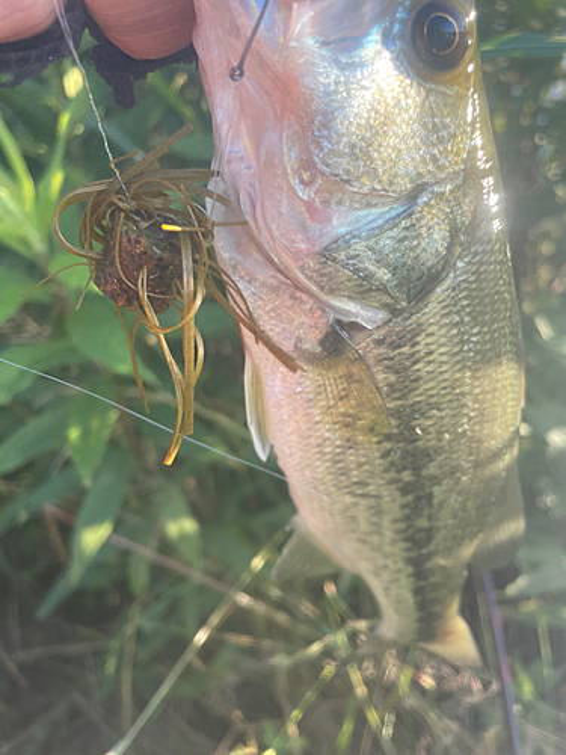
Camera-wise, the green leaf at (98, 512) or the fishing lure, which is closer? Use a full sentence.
Depth-wise, of the green leaf at (98, 512) and the fishing lure, the nearer is the fishing lure.
